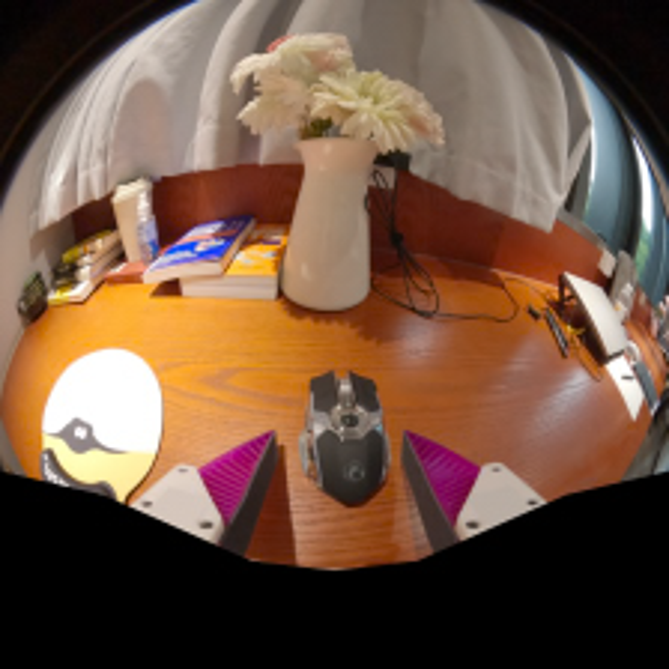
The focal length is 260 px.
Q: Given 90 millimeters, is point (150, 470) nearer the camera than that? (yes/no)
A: no
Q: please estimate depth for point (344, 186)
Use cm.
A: The camera is 26.4 centimeters from point (344, 186).
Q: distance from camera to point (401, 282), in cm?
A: I'd say 43.7 centimeters.
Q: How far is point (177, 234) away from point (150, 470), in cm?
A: Estimated: 50.5 centimeters.
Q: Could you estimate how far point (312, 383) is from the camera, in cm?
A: 22.6 centimeters from the camera.
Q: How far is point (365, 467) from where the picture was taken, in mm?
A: Roughly 166 millimeters from the viewpoint.
